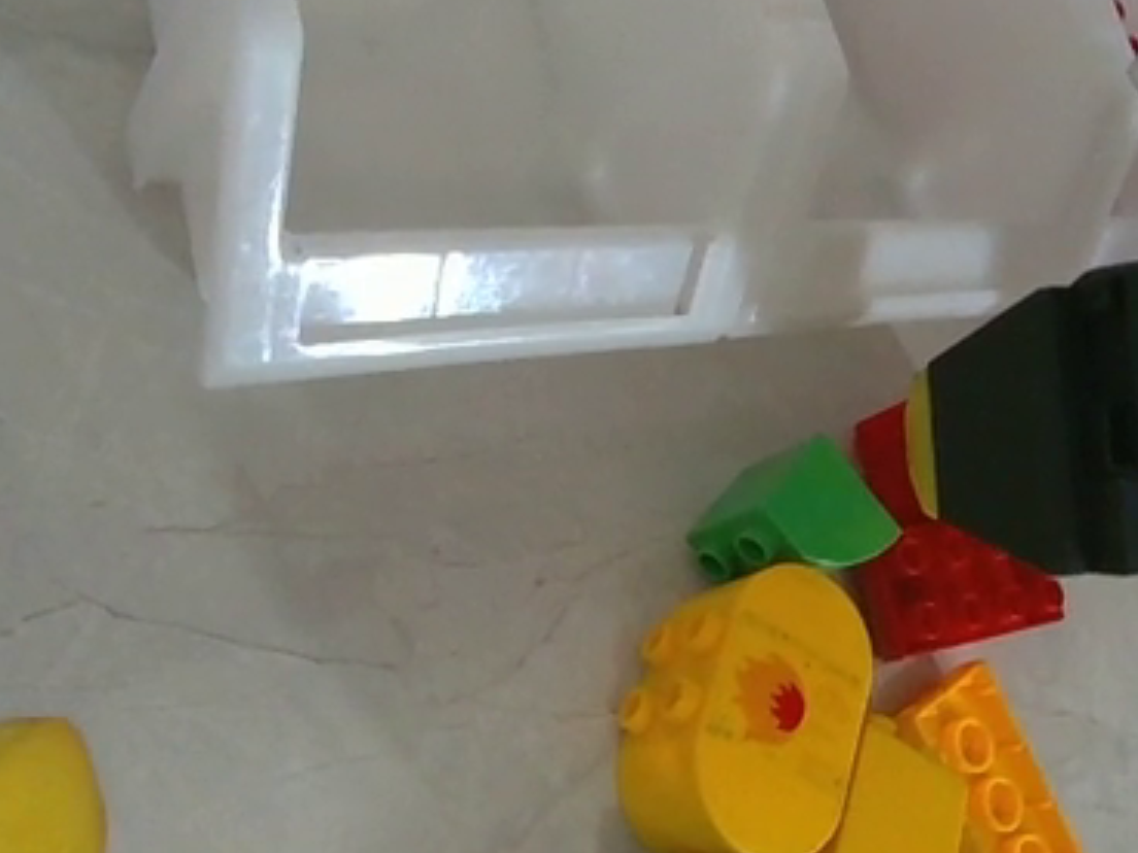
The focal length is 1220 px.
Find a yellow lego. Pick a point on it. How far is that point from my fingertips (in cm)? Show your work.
Where the fingertips would meet: pixel (704, 784), depth ≈ 9.3 cm
Yellow lego: pixel (749, 706), depth ≈ 24.9 cm
Forward = object depth − fingertip depth = 24.9 − 9.3 = 15.6 cm
Right of the fingertips ≈ 1.1 cm
Down from the fingertips ≈ 4.3 cm
Straight-line distance = √(forward² + right² + down²) = √(15.6² + 1.1² + 4.3²) = 16.2 cm
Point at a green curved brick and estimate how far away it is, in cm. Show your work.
Pixel: (796, 508)
Edges: (702, 567), (865, 486)
Span in pixels = √((865 − 702)² + (567 − 486)²) = 182 px
True span ≈ 4.3 cm
Distance from the camera = focal length × true span / span in pixels = 1220 × 4.3 / 182 = 28.8 cm
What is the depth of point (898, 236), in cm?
30.9
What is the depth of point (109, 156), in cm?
25.0
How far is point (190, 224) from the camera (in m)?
0.25
